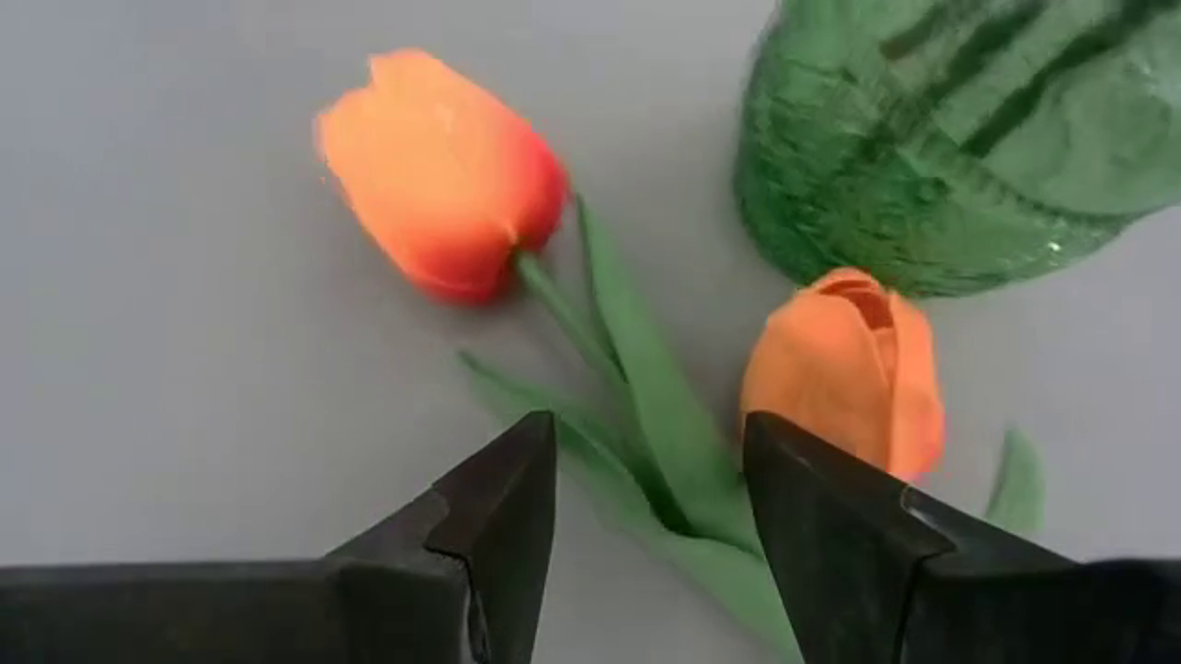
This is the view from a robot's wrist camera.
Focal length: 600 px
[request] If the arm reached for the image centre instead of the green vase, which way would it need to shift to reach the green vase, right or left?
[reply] Right
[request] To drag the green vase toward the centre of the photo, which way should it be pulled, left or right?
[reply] Left
